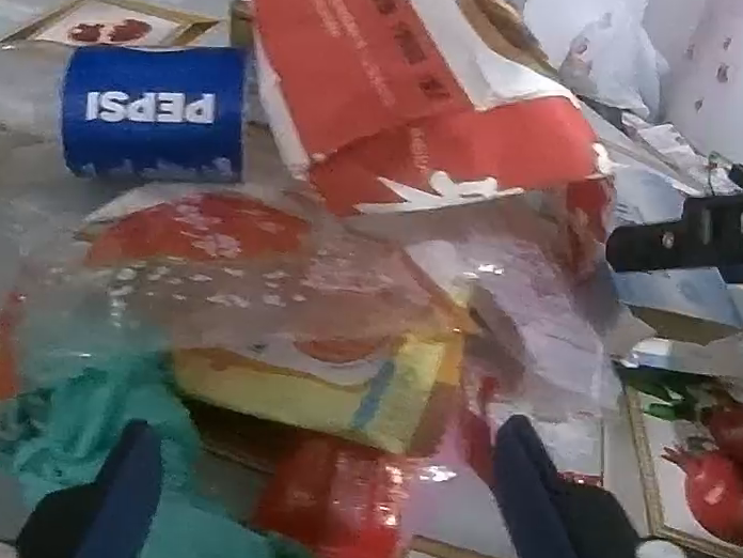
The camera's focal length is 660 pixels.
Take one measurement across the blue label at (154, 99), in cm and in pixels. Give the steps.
Physical span ≈ 5.6 cm
Edges: (154, 51), (154, 179)
Span in pixels = 179 − 51 = 128 px
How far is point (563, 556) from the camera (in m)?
0.079
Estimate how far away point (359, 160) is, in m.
0.201
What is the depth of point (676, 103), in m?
1.540
